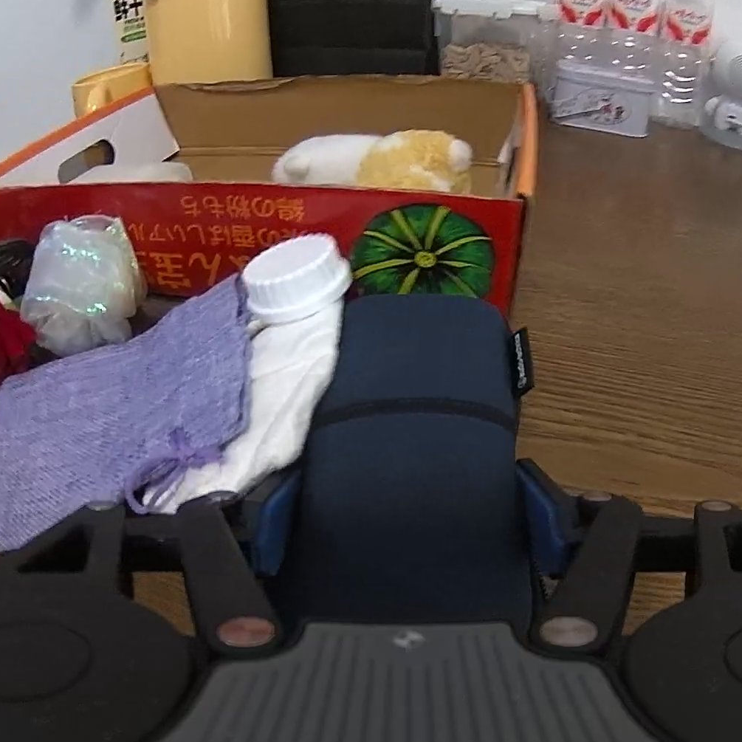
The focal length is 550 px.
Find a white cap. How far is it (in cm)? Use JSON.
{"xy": [296, 276], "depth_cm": 15.9}
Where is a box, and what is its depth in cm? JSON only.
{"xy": [197, 232], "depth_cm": 23.0}
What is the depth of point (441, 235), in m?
0.210
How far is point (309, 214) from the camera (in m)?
0.214
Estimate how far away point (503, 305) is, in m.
0.225
